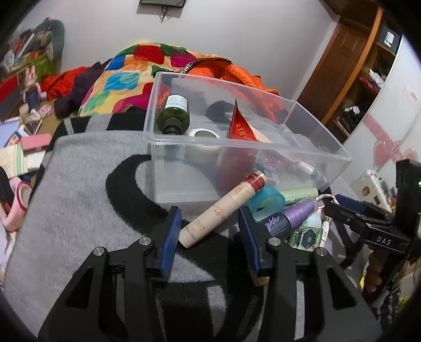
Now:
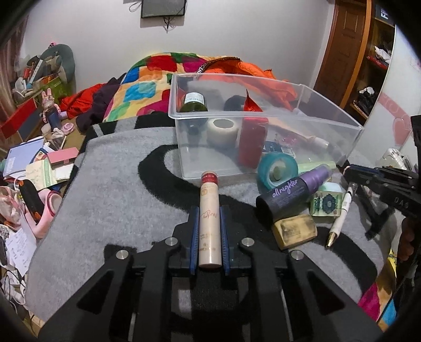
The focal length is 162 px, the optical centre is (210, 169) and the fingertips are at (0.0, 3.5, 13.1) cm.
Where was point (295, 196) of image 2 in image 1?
[276, 234]
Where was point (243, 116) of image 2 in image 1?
[232, 144]
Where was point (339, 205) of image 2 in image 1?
[318, 240]
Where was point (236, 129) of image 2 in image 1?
[219, 149]
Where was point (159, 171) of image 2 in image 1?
[128, 189]
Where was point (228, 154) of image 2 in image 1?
[207, 175]
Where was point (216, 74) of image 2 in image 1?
[204, 76]
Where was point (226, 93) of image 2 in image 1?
[211, 97]
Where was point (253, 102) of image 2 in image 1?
[241, 116]
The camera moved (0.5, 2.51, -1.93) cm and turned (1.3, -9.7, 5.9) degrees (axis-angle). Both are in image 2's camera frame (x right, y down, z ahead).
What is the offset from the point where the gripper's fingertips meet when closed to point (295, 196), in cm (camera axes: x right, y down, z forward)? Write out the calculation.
Match in image 1: (276, 234)
Lens distortion: too large to triangulate
Depth by eye ≈ 11.8 cm
Right of the camera ≈ 7.0 cm
Down from the camera ≈ 2.1 cm
Offset = (right, down, depth) − fingertips = (7.0, 2.1, 11.8) − (0.0, 3.5, 13.1) = (7.0, -1.4, -1.3) cm
Is that point where the fingertips would close? no
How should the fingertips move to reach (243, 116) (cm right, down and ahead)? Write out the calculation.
Match in image 1: (232, 144)
Lens distortion: too large to triangulate
Depth by eye ≈ 11.6 cm
Right of the camera ≈ 2.5 cm
Down from the camera ≈ -4.1 cm
Offset = (right, down, depth) − fingertips = (2.5, -4.1, 11.6) − (0.0, 3.5, 13.1) = (2.5, -7.6, -1.5) cm
Is that point where the fingertips would close? no
